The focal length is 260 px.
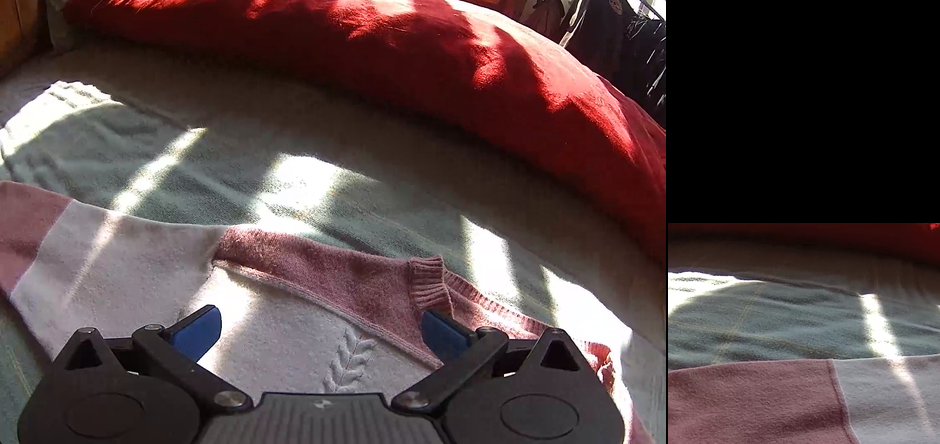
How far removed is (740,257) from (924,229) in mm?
341

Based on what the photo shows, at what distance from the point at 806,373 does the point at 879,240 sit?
343mm

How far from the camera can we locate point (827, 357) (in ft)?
0.872

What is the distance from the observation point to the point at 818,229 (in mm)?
476

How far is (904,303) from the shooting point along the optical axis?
0.366 meters

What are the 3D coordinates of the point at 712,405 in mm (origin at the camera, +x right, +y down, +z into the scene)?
(-79, 57, 209)

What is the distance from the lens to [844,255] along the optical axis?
0.484 metres

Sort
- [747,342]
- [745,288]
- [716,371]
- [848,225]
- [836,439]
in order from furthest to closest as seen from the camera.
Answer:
[848,225], [745,288], [747,342], [716,371], [836,439]

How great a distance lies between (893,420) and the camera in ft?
0.659

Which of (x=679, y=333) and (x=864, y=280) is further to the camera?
(x=864, y=280)

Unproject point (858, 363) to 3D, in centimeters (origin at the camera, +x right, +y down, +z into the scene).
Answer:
(5.4, 2.9, 25.6)

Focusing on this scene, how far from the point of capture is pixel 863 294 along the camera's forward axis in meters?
0.378

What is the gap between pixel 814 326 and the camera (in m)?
0.307

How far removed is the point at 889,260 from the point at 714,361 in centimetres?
37.9

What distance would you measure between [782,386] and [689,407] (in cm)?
8.5

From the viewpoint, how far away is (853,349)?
0.277 m

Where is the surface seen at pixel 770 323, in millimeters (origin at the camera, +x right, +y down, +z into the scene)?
(-40, -13, 309)

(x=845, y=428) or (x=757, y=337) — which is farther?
(x=757, y=337)

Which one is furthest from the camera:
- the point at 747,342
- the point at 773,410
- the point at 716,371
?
the point at 747,342

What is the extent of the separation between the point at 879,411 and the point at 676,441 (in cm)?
16.9

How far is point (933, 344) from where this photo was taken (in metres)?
0.291

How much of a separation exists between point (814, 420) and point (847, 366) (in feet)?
0.235

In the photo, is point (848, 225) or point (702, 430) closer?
point (702, 430)
